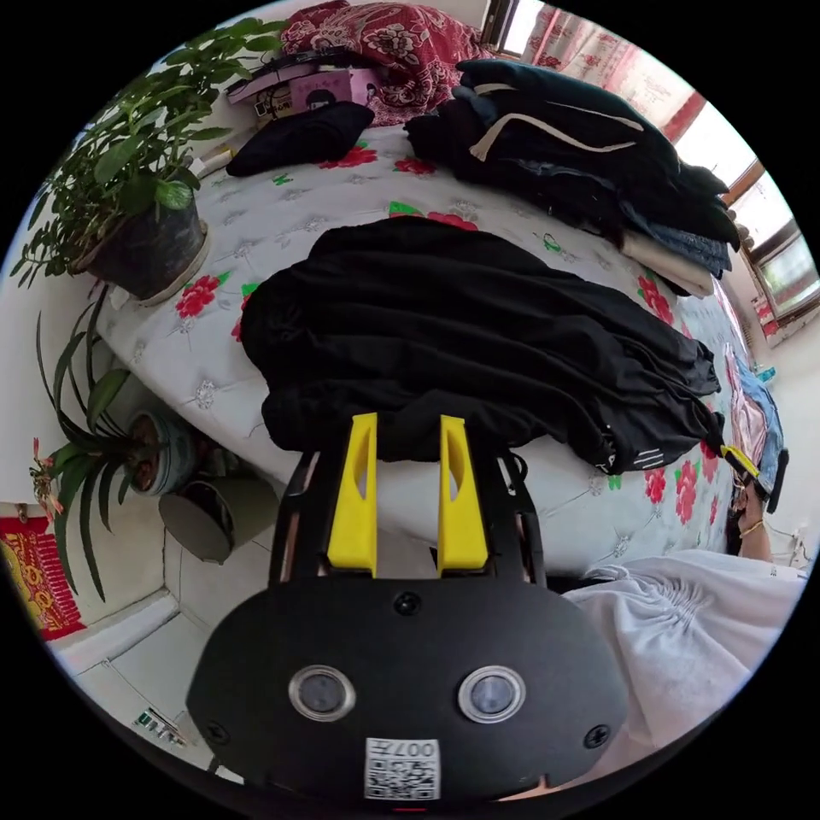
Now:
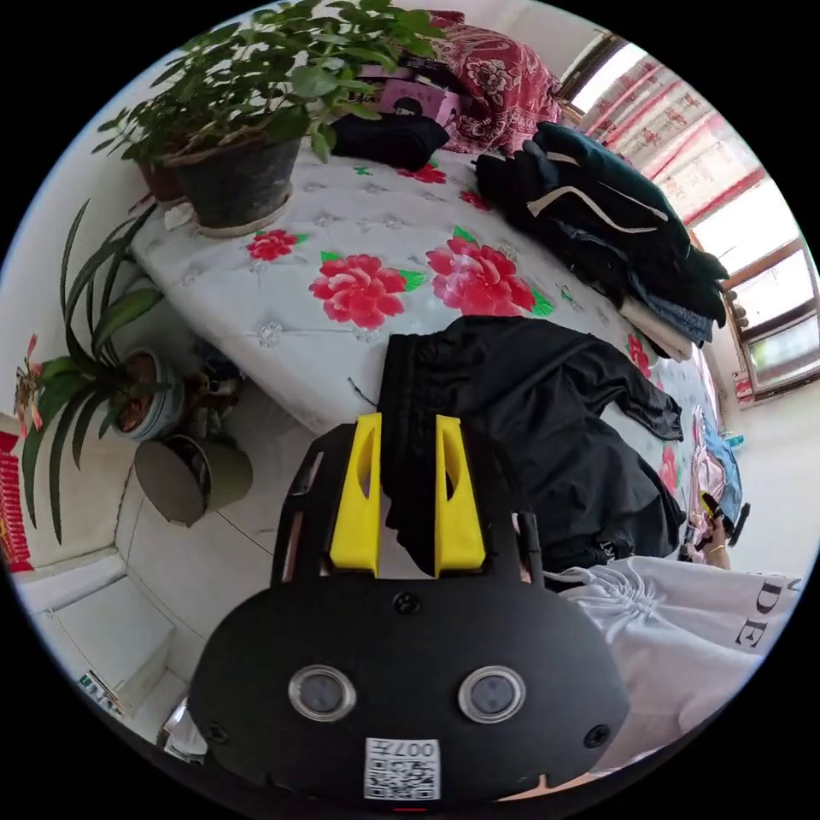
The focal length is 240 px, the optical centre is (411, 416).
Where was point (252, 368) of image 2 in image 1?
[205, 430]
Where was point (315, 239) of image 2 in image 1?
[236, 274]
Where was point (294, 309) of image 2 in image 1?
[221, 362]
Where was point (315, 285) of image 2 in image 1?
[237, 328]
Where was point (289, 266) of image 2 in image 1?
[213, 314]
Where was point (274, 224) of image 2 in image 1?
[199, 272]
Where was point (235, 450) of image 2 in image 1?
[256, 481]
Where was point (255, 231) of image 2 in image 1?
[183, 287]
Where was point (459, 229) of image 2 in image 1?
[395, 204]
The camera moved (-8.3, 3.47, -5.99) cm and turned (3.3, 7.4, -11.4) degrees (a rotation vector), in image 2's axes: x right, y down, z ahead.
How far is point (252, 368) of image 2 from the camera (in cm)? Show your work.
In image 1: (205, 430)
Lens distortion: too large to triangulate
Depth by eye ≈ 24.6 cm
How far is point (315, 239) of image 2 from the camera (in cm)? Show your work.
In image 1: (236, 274)
Lens distortion: too large to triangulate
Depth by eye ≈ 27.7 cm
